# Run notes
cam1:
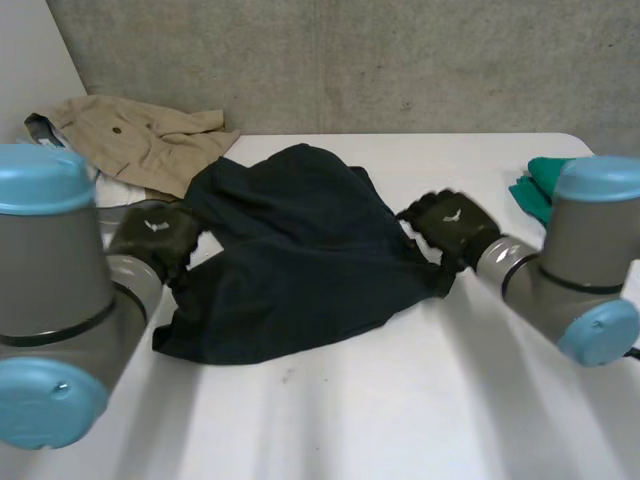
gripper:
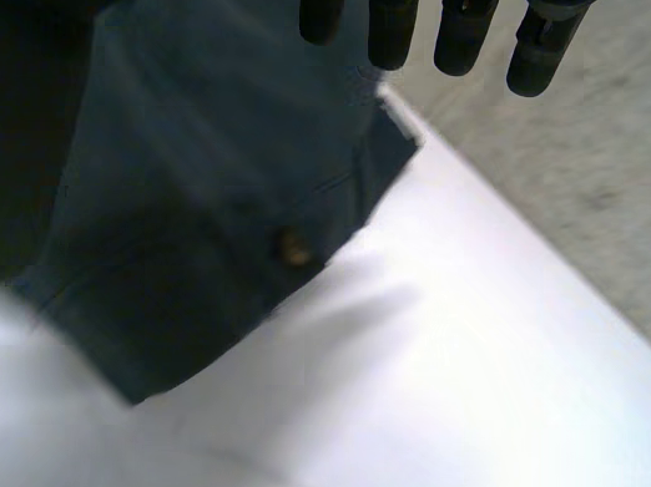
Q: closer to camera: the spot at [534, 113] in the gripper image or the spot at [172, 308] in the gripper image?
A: Weighing the spot at [534, 113] in the gripper image against the spot at [172, 308] in the gripper image for camera distance, the nearer is the spot at [172, 308] in the gripper image.
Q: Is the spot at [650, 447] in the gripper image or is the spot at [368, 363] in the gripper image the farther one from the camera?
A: Of the pair the spot at [650, 447] in the gripper image and the spot at [368, 363] in the gripper image, the one farther out is the spot at [650, 447] in the gripper image.
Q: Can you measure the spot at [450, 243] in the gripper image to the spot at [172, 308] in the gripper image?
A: A straight line from the spot at [450, 243] in the gripper image to the spot at [172, 308] in the gripper image would be 25.9 cm long.
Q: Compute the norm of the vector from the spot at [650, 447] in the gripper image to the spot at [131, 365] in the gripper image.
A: The distance separating the spot at [650, 447] in the gripper image and the spot at [131, 365] in the gripper image is roughly 36.3 cm.
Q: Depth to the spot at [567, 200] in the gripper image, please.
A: The spot at [567, 200] in the gripper image appears at a camera distance of 56.5 cm.
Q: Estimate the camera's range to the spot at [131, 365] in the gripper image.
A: The spot at [131, 365] in the gripper image is at a depth of 15.9 cm.
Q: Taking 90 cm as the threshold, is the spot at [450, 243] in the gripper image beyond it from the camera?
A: No.
